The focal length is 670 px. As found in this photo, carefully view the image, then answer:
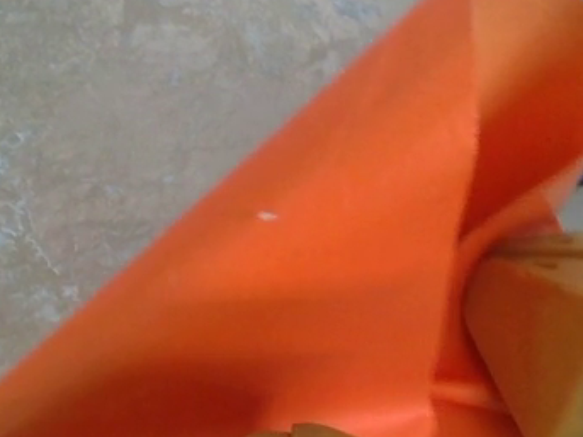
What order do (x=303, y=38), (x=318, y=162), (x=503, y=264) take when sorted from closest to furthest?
(x=318, y=162) < (x=503, y=264) < (x=303, y=38)

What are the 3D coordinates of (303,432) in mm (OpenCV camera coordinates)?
(2, 28, 88)

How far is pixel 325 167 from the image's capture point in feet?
0.253

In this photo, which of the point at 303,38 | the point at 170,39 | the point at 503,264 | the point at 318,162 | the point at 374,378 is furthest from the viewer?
the point at 303,38

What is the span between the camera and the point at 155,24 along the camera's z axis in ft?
1.027

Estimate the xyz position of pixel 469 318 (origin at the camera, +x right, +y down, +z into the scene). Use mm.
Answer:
(36, 20, 135)

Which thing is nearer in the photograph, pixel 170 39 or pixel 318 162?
pixel 318 162

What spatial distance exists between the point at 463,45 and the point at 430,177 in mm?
15

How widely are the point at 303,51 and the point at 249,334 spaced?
0.931 feet

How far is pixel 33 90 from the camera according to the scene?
0.271m

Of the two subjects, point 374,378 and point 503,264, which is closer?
point 374,378

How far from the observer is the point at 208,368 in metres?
0.095

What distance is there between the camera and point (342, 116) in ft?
0.253

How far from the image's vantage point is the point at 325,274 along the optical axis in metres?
0.084

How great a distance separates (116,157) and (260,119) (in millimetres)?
78

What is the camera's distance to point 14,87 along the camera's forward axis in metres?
0.267

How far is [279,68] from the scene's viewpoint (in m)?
0.341

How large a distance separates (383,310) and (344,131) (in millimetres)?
29

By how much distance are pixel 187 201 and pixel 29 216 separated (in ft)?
0.217

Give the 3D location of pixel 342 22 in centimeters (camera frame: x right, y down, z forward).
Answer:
(2.9, -11.1, 37.8)

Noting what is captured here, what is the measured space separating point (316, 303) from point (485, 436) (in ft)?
0.195

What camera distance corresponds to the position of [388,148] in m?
0.075
